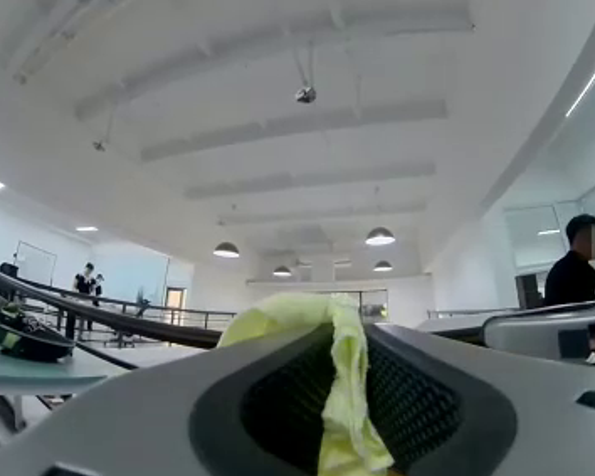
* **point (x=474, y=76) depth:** 80.0 in
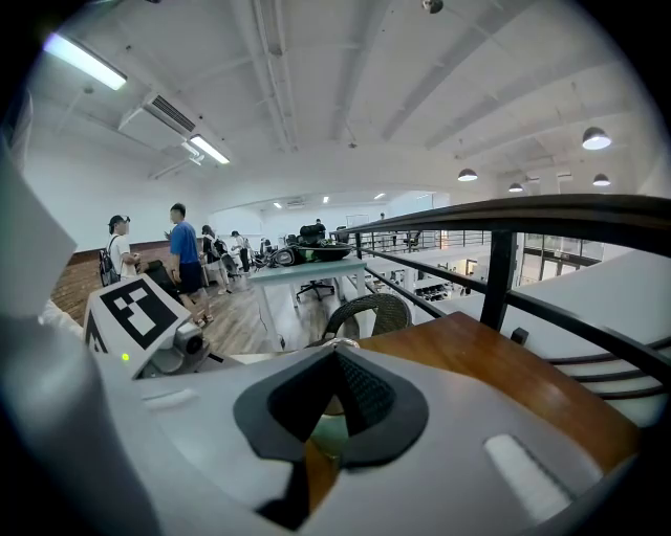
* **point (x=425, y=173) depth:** 153.8 in
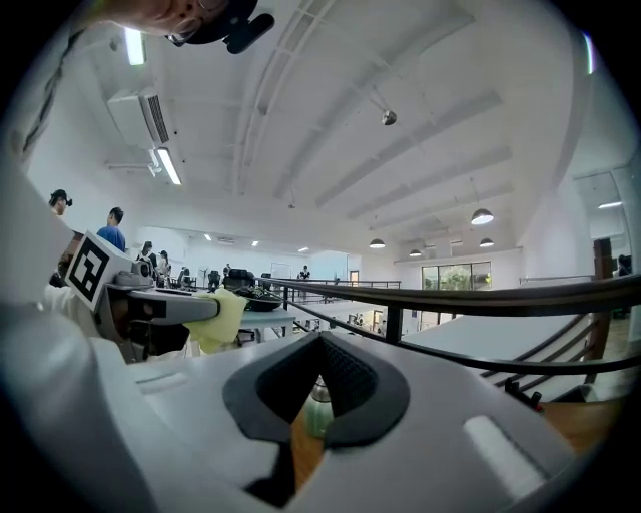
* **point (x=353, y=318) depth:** 251.6 in
